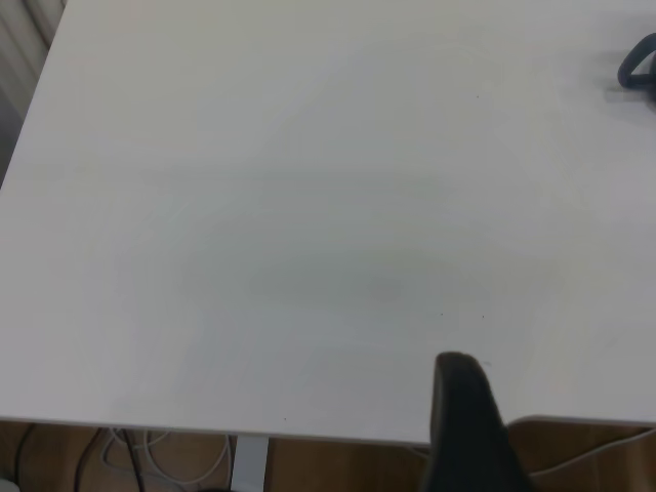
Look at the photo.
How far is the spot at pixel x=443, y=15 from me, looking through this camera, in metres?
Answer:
0.630
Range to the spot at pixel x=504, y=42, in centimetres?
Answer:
61.1
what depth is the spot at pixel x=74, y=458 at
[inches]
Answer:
47.7
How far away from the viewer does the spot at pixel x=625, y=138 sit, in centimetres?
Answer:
55.5
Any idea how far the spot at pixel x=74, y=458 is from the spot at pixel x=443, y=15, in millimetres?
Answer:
1051
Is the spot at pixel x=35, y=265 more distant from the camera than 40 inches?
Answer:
No
